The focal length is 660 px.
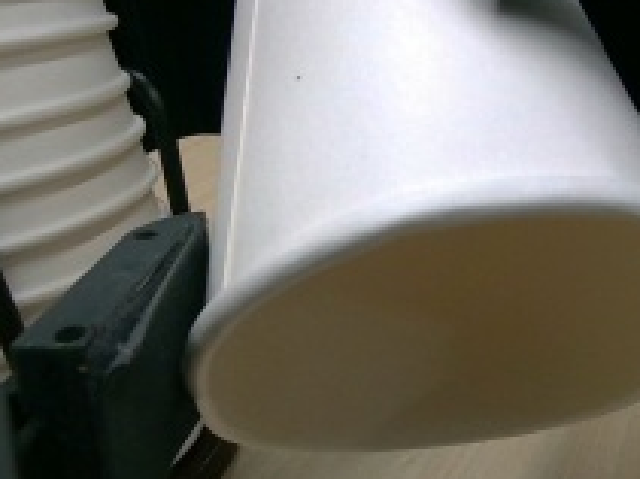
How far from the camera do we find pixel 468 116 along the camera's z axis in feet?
0.218

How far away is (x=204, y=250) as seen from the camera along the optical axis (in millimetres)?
92

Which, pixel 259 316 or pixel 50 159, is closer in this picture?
pixel 259 316

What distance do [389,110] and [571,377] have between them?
0.153 ft

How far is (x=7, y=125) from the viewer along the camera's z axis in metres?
0.160

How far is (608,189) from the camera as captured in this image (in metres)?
0.061

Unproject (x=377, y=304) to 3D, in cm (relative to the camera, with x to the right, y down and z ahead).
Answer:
(0.7, 0.7, 7.2)

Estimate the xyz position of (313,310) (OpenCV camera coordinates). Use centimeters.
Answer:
(0.0, 0.8, 7.2)

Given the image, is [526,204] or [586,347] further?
[586,347]

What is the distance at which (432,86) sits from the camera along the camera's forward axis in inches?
2.75

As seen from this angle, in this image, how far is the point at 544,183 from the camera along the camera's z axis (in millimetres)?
61

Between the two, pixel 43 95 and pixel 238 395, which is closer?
pixel 238 395

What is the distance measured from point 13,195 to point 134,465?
0.113 m

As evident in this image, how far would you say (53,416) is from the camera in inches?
2.73

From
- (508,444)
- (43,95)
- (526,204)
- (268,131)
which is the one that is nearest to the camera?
(526,204)

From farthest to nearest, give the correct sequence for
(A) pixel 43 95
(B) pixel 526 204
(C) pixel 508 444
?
(C) pixel 508 444 > (A) pixel 43 95 > (B) pixel 526 204

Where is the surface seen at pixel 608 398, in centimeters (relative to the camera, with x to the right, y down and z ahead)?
(4.2, 2.3, 9.3)

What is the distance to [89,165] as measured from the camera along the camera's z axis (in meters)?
0.176

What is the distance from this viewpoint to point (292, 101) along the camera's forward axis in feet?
0.262

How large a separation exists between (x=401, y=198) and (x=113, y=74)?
0.147 meters

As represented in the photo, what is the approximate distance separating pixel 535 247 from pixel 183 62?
121.5cm

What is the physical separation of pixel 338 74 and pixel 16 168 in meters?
0.114
